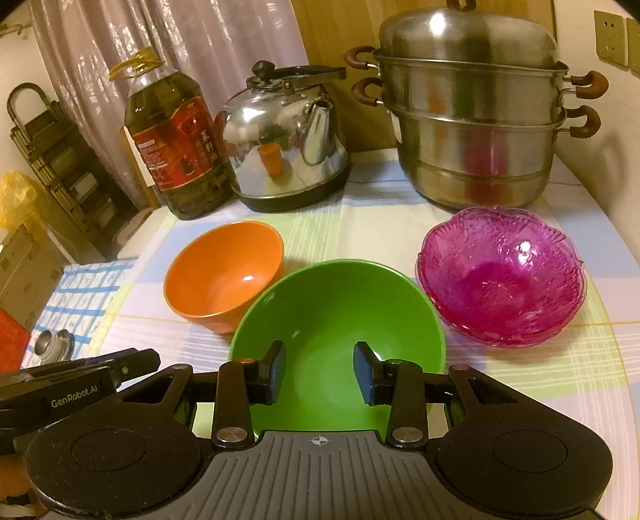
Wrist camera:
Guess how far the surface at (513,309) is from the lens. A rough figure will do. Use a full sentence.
The surface at (513,309) is at a depth of 27 cm.
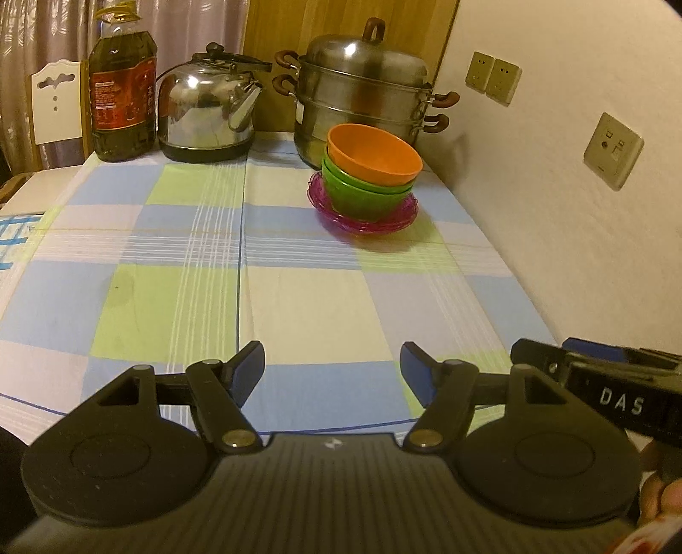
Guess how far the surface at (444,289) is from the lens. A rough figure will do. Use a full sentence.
The surface at (444,289) is at a depth of 46 cm.
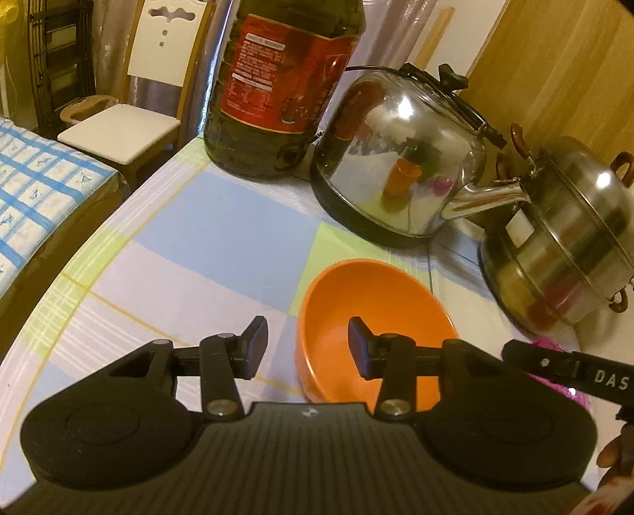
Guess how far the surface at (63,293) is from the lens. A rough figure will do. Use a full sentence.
The surface at (63,293) is at a depth of 20 cm.
